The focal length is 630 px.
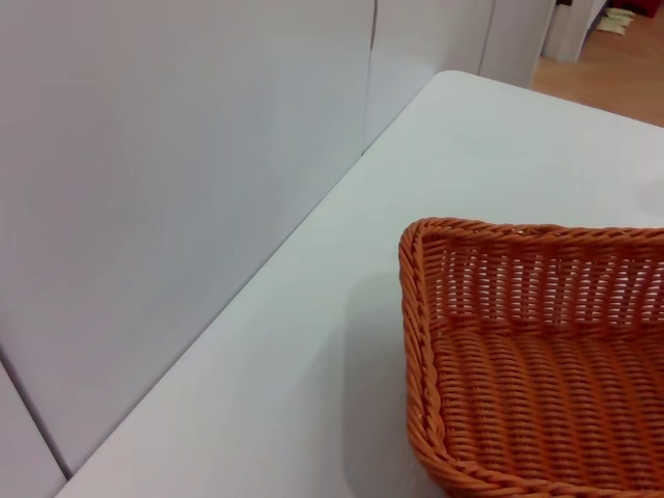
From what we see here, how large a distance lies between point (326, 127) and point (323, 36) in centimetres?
8.5

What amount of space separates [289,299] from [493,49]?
69.6cm

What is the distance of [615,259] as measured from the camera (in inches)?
18.04

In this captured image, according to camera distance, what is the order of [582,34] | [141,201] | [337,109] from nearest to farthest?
1. [141,201]
2. [337,109]
3. [582,34]

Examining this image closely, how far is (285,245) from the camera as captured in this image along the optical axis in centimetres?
56.0

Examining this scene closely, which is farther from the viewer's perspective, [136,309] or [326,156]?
[326,156]

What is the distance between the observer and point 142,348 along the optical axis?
42.2cm

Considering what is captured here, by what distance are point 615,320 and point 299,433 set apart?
249mm

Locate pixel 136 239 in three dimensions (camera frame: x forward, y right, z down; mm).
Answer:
(372, -111, -7)

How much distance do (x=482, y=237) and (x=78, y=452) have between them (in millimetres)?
302

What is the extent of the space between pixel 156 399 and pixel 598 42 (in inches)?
108.78

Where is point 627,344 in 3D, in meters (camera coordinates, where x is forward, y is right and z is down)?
(0.475, 0.224, 0.069)

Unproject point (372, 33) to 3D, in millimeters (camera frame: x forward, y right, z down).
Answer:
(570, 43, -196)

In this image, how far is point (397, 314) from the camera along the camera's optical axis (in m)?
0.51

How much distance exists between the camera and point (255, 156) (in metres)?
0.46

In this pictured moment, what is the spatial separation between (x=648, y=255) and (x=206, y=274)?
318 mm

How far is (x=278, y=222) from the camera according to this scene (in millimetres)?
536

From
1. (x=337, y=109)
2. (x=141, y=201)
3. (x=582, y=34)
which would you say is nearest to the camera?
(x=141, y=201)

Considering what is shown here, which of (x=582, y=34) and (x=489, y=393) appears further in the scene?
(x=582, y=34)

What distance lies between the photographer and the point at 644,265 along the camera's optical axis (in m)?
0.46

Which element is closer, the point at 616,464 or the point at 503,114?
the point at 616,464

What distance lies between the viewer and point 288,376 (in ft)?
1.51

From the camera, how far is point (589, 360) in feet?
1.51
